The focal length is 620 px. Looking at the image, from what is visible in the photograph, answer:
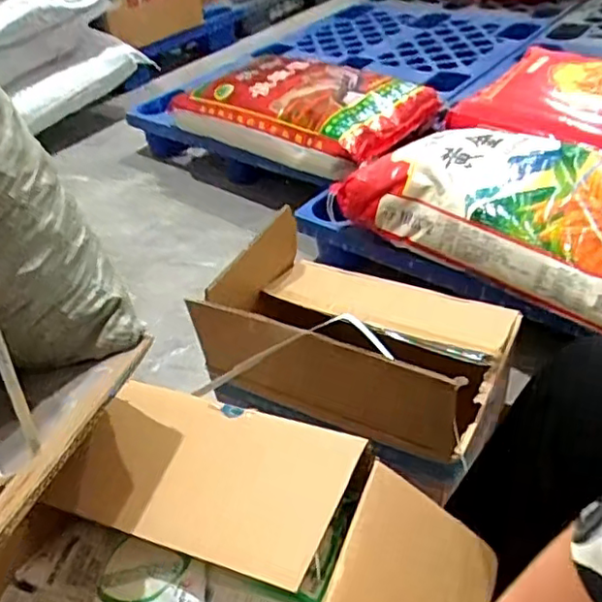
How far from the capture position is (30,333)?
1.117 metres

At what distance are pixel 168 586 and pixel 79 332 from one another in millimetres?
696

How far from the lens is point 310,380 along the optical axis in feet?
2.550

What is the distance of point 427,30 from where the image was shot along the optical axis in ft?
6.604

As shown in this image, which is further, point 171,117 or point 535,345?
point 171,117

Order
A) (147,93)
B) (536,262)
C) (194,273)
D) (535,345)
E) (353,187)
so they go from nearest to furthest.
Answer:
1. (536,262)
2. (535,345)
3. (353,187)
4. (194,273)
5. (147,93)

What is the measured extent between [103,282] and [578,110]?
986 mm

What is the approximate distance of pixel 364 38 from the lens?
2.163 meters

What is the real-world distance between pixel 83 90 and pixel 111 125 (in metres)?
0.174

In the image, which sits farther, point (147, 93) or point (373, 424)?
point (147, 93)

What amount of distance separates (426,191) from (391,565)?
67.1 cm

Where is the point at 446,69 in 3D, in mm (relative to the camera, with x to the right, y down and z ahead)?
(423, -674, 1799)

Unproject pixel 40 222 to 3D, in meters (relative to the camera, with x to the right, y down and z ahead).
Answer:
(-0.434, -0.131, 1.026)

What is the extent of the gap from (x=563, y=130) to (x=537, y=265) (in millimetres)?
477

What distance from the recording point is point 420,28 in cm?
204.3

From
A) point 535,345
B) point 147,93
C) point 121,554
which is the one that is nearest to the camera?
point 121,554

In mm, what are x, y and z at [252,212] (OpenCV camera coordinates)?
(-123, -224, 1565)

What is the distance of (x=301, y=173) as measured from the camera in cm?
145.3

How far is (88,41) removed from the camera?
2087mm

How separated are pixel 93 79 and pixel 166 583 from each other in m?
1.901

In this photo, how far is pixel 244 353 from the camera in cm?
81.9

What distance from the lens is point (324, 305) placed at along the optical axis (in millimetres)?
931

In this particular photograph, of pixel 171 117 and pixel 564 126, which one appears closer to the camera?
pixel 564 126
